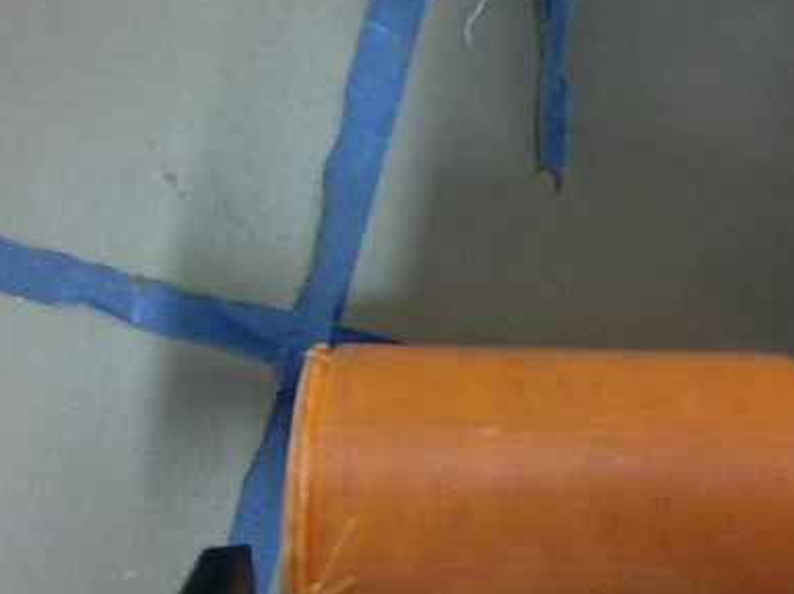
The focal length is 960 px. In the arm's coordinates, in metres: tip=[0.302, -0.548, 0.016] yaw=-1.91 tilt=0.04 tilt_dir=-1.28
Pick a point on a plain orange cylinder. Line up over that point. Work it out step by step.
Plain orange cylinder: pixel (561, 489)
Spot straight below the gripper: (537, 563)
Error right in the image ≈ 0.002 m
Error up in the image ≈ 0.020 m
Image right, in the arm's axes = (cos(yaw), sin(yaw)) = (cos(-1.91), sin(-1.91)) = (-0.333, -0.943)
Image up, in the arm's axes = (-sin(yaw), cos(yaw)) = (0.943, -0.333)
Move = error right × image right + error up × image up = 0.002 × (-0.333, -0.943) + 0.020 × (0.943, -0.333) = (0.018, -0.009) m
New position = tip + move = (0.302, -0.548) + (0.018, -0.009) = (0.320, -0.557) m
Length of the move = √(0.018² + (-0.009)²) = 0.02012 m
Lined up already (within 0.02 m)? 0.02012 ≥ 0.02, so no
